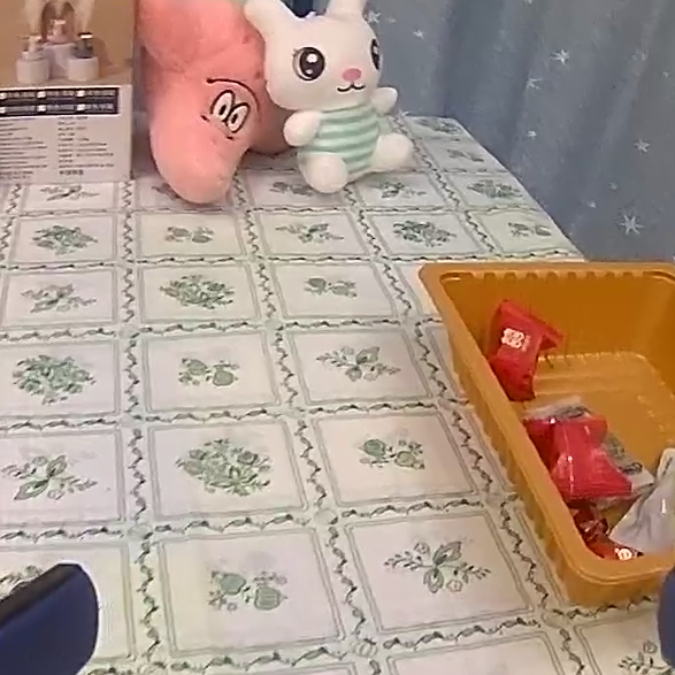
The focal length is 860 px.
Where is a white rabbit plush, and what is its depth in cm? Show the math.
Pixel: (323, 55)
Opposite edges: (271, 98), (378, 66)
Apparent span = sqrt((378 - 271)^2 + (98 - 66)^2) = 112 px
Physical span ≈ 10.0 cm
Depth = focal length * physical span / apparent span = 860 * 10.0 / 112 = 76.8 cm
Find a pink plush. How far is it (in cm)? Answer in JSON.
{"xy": [202, 55], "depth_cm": 72.0}
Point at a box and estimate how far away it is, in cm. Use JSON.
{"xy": [55, 24], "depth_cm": 64.4}
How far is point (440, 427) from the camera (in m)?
0.541
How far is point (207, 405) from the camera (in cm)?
52.2
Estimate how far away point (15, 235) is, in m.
0.647
